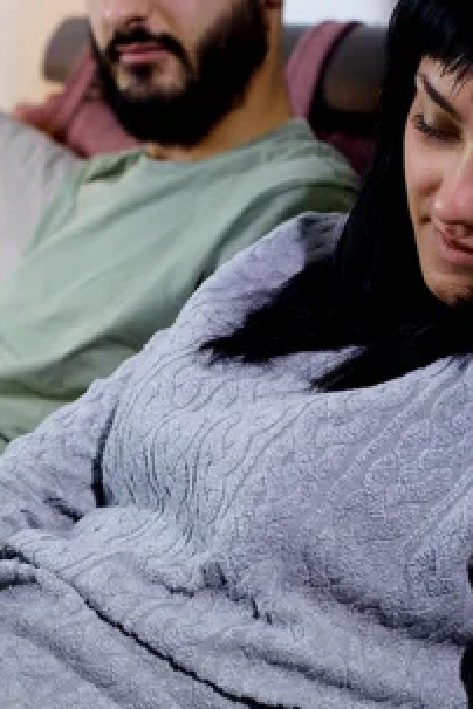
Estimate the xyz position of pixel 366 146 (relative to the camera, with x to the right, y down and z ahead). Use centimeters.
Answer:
(14, -23, 201)

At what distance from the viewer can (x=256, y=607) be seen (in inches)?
41.9

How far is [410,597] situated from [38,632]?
0.24 metres

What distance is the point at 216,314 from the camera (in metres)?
1.27

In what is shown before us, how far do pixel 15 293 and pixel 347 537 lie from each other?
110 cm

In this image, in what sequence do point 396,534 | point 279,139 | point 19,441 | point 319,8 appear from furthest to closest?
point 319,8 → point 279,139 → point 19,441 → point 396,534

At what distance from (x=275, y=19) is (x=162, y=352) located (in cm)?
87

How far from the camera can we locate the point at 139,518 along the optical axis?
47.1 inches

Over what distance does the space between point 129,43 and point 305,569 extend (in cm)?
111

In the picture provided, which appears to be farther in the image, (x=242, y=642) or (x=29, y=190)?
(x=29, y=190)

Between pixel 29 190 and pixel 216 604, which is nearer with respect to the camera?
pixel 216 604

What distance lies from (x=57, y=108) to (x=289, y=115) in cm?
61

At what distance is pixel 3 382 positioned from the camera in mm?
1949

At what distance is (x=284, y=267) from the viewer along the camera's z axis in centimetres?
132

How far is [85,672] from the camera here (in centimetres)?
109

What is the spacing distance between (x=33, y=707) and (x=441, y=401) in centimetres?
30

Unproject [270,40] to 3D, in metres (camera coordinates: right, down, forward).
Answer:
(0.04, -0.35, 2.03)

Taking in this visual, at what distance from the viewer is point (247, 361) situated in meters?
1.20

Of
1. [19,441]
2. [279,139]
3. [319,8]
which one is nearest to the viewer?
[19,441]

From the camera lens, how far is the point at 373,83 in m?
1.97

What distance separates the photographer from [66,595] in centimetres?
113

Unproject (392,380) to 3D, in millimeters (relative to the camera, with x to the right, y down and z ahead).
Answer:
(94, 16, 1088)
